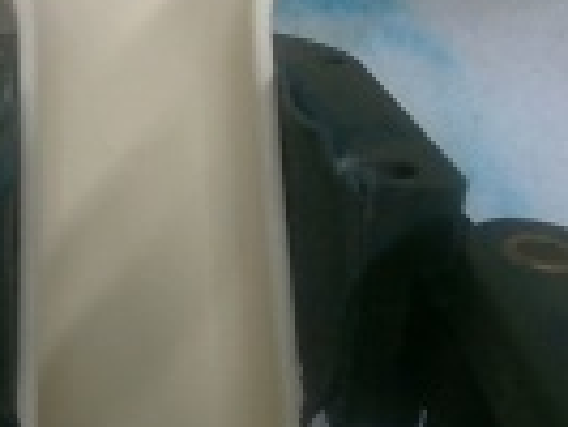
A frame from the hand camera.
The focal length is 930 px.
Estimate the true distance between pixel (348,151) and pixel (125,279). 0.029 m
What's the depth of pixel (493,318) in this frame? 0.071 m
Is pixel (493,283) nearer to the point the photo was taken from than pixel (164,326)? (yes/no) Yes
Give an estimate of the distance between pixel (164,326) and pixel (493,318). 0.038 m
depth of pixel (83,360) 0.094 m
